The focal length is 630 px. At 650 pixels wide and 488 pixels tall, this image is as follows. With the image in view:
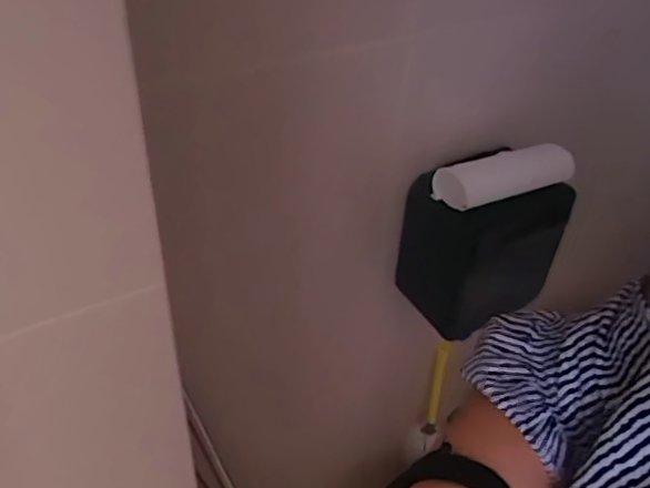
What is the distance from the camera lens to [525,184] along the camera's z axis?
865mm

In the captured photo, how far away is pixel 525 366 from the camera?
1.365 ft

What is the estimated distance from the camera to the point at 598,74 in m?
1.01

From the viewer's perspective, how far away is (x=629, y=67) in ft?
3.33

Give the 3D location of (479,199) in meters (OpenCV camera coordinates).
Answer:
(0.205, -0.060, 0.842)

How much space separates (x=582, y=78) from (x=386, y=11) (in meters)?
0.46

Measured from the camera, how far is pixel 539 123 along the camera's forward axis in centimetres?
106.2

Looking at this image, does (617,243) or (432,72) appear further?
(617,243)

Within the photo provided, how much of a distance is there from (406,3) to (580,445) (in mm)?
486

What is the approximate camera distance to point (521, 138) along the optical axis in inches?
42.57

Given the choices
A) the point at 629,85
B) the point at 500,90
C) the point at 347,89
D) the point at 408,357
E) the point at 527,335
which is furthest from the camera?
the point at 408,357

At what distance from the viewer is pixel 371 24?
0.70 metres

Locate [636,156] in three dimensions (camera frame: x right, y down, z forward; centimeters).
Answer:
(61.1, -17.1, 124.7)

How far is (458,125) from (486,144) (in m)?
0.09

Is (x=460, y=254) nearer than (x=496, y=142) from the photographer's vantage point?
Yes

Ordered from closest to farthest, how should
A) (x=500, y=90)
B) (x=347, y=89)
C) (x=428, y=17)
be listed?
(x=428, y=17)
(x=347, y=89)
(x=500, y=90)

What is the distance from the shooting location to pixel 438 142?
1039 millimetres

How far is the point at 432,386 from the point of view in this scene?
1446mm

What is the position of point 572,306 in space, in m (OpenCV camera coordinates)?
(0.657, 0.166, 1.683)

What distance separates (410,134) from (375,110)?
0.10 metres

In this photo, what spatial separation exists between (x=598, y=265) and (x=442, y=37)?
1.03 meters

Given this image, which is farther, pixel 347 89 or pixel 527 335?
pixel 347 89

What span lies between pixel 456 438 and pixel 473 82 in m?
0.91
